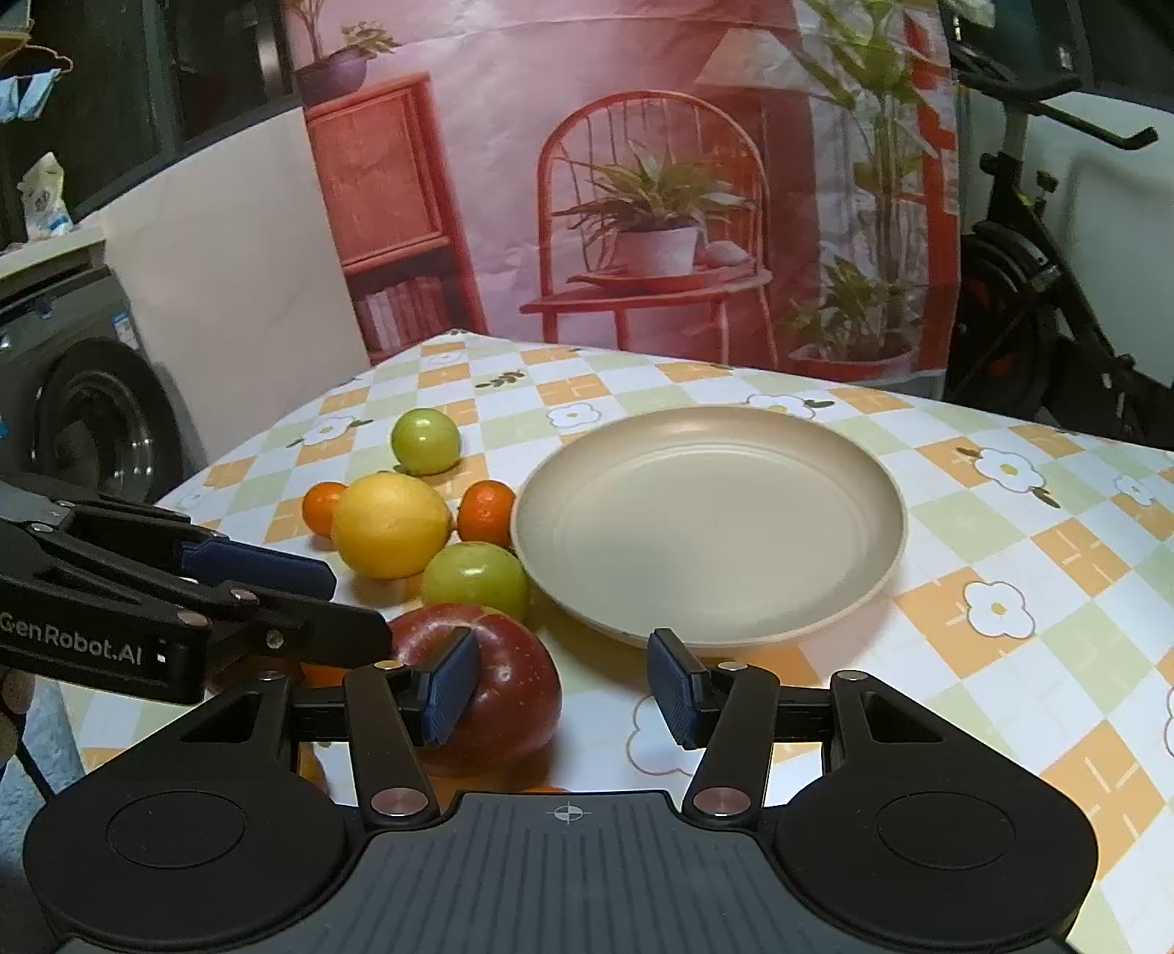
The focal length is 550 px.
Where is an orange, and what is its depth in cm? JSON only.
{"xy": [486, 505], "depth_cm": 27.7}
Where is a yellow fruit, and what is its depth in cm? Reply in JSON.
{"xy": [393, 521], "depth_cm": 26.1}
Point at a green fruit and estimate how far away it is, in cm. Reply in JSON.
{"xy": [425, 439], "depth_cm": 35.4}
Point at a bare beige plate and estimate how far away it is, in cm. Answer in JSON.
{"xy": [731, 528], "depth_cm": 27.3}
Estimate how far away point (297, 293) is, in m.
1.054
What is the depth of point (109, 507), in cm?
14.9
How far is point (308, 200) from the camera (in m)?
0.944
